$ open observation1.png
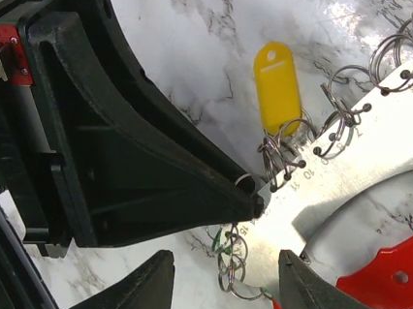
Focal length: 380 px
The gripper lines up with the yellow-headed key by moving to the right.
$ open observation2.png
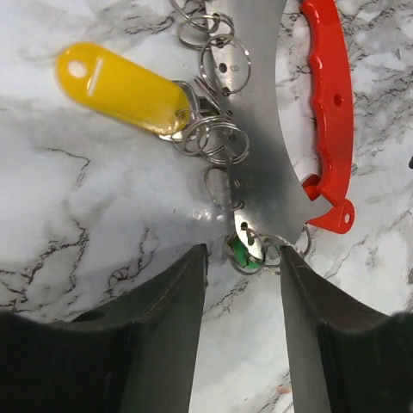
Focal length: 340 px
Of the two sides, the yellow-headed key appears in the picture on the left.
